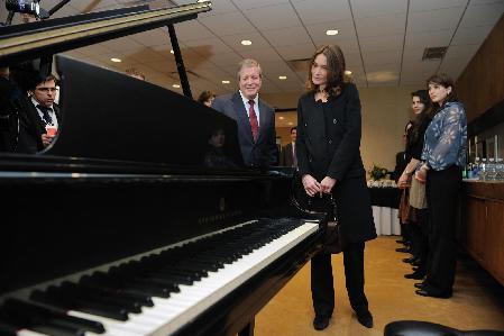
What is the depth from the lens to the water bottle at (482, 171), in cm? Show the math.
Edges: (483, 159), (482, 180)
Actual size parallel to the image plane: about 20.4 cm
Apparent size = sqrt((483 - 482)^2 + (180 - 159)^2) = 21 px
Focal length: about 390 px
Depth = focal length * actual size / apparent size = 390 * 20.4 / 21 = 378.9 cm
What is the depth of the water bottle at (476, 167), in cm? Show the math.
Edges: (475, 157), (475, 178)
Actual size parallel to the image plane: about 23.3 cm
Apparent size = 178 - 157 = 21 px
Depth = focal length * actual size / apparent size = 390 * 23.3 / 21 = 432.7 cm
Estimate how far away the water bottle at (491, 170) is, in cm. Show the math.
Edges: (491, 158), (491, 180)
Actual size parallel to the image plane: about 20.1 cm
Apparent size = 180 - 158 = 22 px
Depth = focal length * actual size / apparent size = 390 * 20.1 / 22 = 356.3 cm
